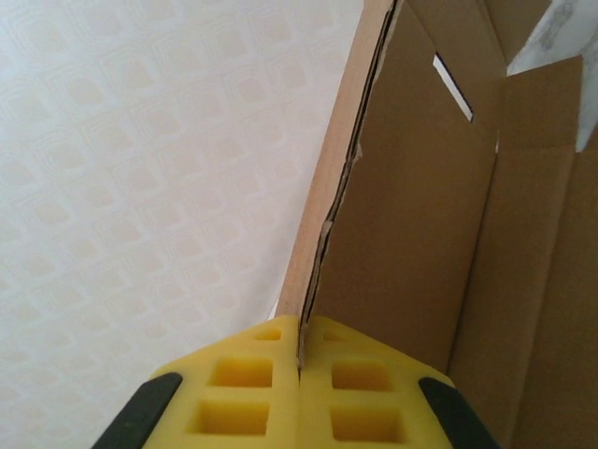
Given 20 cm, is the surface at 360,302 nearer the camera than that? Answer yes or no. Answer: yes
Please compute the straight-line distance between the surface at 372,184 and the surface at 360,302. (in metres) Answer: 0.04 m
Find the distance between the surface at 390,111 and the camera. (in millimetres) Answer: 138 mm
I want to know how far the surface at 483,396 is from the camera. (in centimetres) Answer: 20 cm
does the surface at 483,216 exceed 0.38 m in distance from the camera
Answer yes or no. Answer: no
